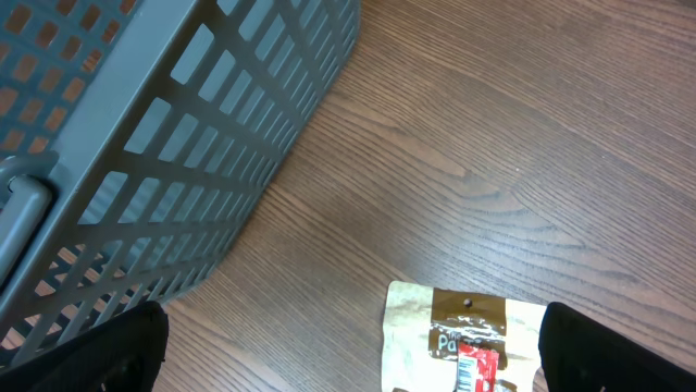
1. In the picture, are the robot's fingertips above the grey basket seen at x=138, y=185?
no
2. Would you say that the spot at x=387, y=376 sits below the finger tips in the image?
yes
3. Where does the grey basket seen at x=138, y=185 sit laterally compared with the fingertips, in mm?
left: 97
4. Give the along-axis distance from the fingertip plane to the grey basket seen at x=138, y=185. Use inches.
3.1
